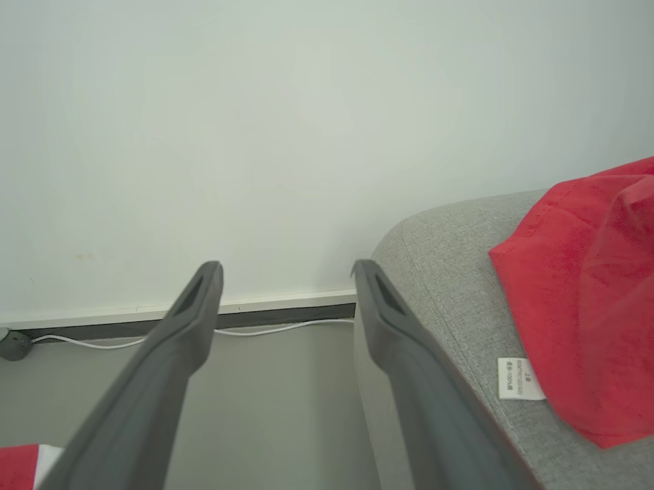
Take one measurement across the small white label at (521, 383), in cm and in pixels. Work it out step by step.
Real size ≈ 2.2 cm
Edges: (521, 358), (521, 399)
Size in the image = 399 - 358 = 41 px
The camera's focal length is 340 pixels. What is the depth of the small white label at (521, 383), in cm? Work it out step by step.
Depth = focal length × real size / size in the image = 340 × 2.2 / 41 = 18.2 cm
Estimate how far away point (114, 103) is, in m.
0.42
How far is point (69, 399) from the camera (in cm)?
54.8
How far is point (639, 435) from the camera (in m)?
0.12
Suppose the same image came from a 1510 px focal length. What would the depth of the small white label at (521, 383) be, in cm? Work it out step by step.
Depth = focal length × real size / size in the image = 1510 × 2.2 / 41 = 81.0 cm
